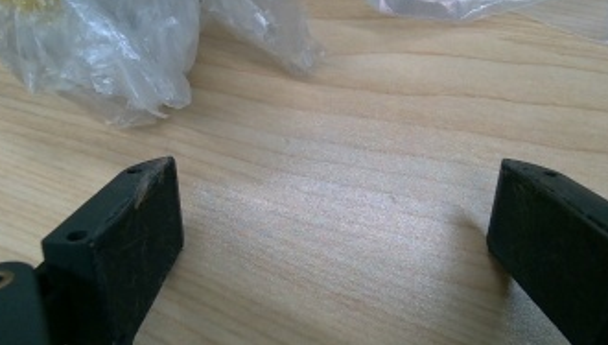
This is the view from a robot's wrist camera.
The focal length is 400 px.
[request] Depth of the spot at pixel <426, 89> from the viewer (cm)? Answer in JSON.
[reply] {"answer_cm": 12.5}
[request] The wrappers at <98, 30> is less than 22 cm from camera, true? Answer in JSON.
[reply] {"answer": true}
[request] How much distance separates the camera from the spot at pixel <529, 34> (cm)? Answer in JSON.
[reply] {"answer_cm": 13.6}
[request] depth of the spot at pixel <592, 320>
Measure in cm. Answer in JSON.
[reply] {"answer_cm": 6.4}
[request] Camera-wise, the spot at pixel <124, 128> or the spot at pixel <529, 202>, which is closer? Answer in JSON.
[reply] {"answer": "spot at pixel <529, 202>"}
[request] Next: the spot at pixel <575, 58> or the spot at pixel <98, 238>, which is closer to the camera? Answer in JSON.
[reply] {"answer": "spot at pixel <98, 238>"}
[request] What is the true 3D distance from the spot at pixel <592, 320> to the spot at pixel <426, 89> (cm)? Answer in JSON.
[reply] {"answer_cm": 7.8}
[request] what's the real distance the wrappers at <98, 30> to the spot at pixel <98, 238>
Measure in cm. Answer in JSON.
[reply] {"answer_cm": 5.7}
